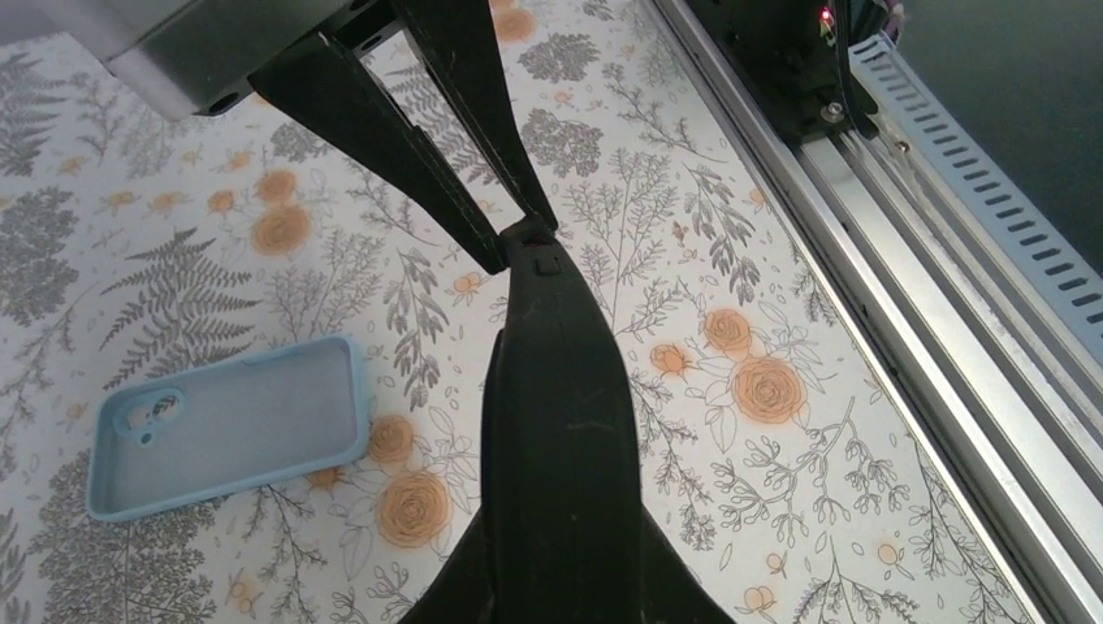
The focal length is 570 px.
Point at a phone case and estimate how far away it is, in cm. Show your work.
Pixel: (232, 425)
Opposite edges: (91, 462), (363, 392)
Size in pixels = sqrt((363 - 91)**2 + (462 - 392)**2) = 281 px
Real size ~ 15.3 cm
Distance from the camera = focal length * real size / size in pixels = 570 * 15.3 / 281 = 31.0 cm
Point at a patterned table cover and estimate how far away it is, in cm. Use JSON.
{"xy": [208, 243], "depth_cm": 38.3}
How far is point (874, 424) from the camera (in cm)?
30.3
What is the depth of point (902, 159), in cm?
37.0
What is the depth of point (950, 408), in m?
0.302
